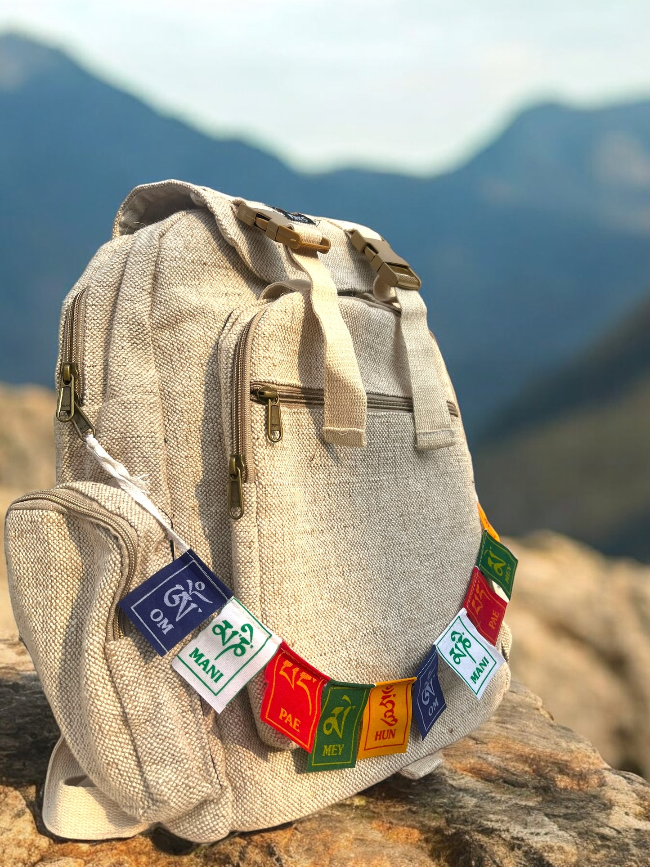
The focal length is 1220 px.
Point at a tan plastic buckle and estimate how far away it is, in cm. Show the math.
Position in the image: (277, 228)
Endpoints: (237, 208), (327, 251)
Size in the image = sqrt((327 - 237)^2 + (251 - 208)^2) = 100 px
True size ≈ 6.5 cm
Depth = focal length * true size / size in the image = 1220 * 6.5 / 100 = 79.3 cm
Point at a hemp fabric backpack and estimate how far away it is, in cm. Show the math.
Position in the image: (256, 487)
Endpoints: (199, 841), (282, 212)
Size in the image = sqrt((282 - 199)^2 + (841 - 212)^2) = 634 px
True size ≈ 38.6 cm
Depth = focal length * true size / size in the image = 1220 * 38.6 / 634 = 74.3 cm
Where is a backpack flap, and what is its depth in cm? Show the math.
Position in the image: (243, 232)
Endpoints: (128, 196), (373, 274)
Size in the image = sqrt((373 - 128)^2 + (274 - 196)^2) = 257 px
True size ≈ 17.8 cm
Depth = focal length * true size / size in the image = 1220 * 17.8 / 257 = 84.5 cm
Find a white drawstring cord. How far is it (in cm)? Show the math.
Position in the image: (132, 487)
Endpoints: (86, 434), (187, 550)
Size in the image = sqrt((187 - 86)^2 + (550 - 434)^2) = 154 px
True size ≈ 9.0 cm
Depth = focal length * true size / size in the image = 1220 * 9.0 / 154 = 71.3 cm
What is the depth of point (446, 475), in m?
0.881
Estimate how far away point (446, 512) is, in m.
0.861
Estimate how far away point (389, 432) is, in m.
0.818
